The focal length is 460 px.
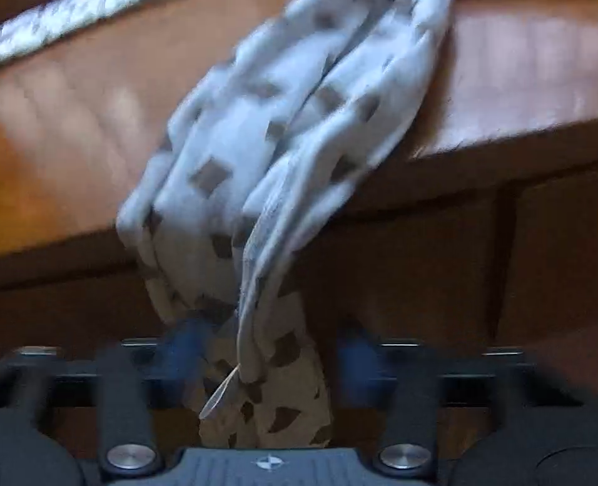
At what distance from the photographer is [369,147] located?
12.9 cm

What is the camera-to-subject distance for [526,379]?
0.079 m

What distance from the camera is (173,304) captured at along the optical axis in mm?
144

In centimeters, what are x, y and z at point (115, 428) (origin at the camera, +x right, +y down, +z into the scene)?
(-2.7, 2.9, 6.2)

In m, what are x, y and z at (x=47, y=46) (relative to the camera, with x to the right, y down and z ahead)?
(-0.203, -0.156, 0.303)

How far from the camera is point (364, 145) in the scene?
0.421ft

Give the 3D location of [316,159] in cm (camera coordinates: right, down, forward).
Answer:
(0.5, -2.3, 12.3)

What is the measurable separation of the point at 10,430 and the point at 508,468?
0.235 ft

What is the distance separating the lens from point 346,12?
168 mm

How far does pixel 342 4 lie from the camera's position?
0.552 feet

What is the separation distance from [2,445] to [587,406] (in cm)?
9.1

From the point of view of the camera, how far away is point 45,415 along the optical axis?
64 mm

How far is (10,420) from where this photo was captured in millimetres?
57

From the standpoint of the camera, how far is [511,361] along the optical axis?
0.276 feet
